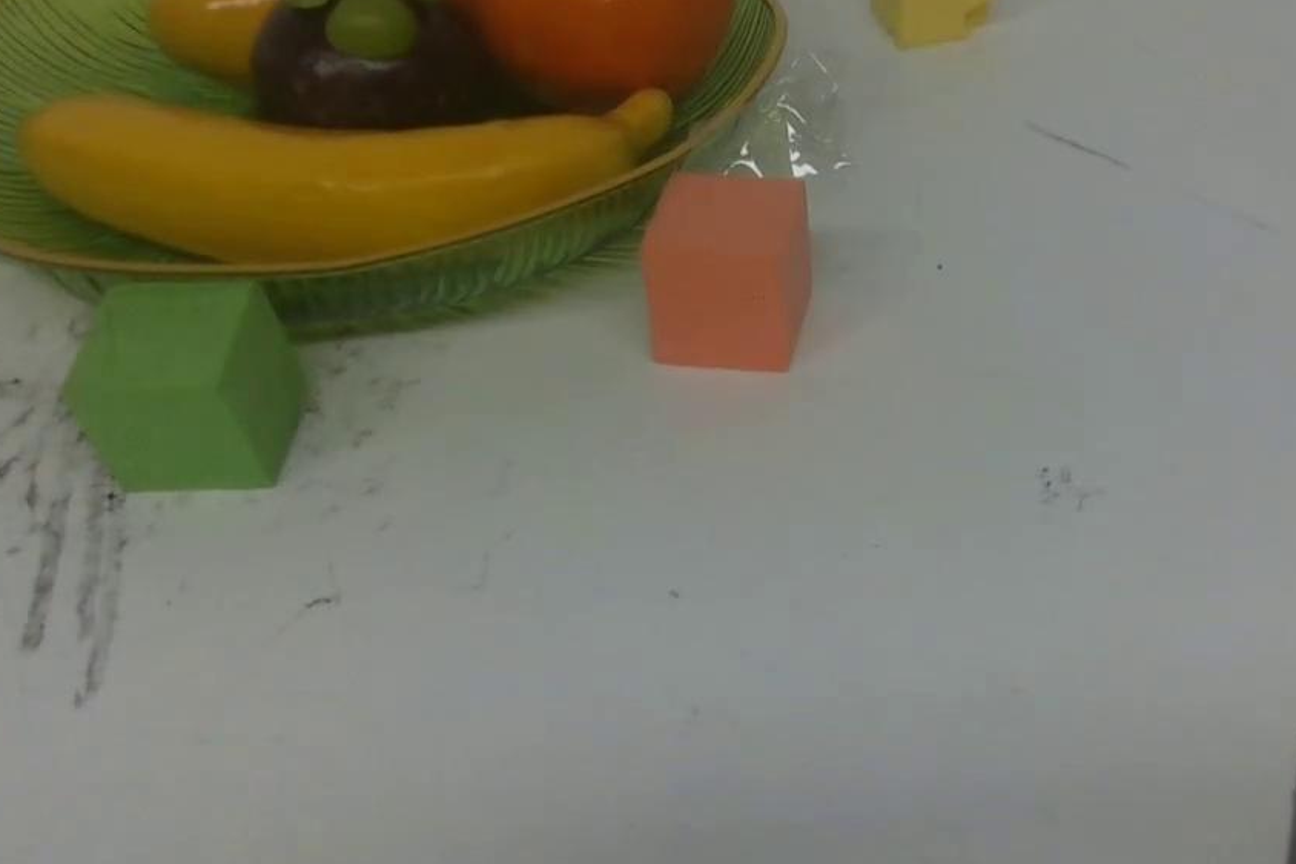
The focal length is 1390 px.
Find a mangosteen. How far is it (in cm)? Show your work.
Location: (373, 62)
Edges: (286, 123), (454, 5)
Span in pixels = √((454 - 286)² + (123 - 5)²) = 205 px
Actual span ≈ 5.5 cm
Depth = focal length · actual span / span in pixels = 1390 · 5.5 / 205 = 37.3 cm
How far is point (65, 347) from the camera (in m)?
0.359
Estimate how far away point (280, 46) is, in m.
0.370
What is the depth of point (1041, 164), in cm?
41.1
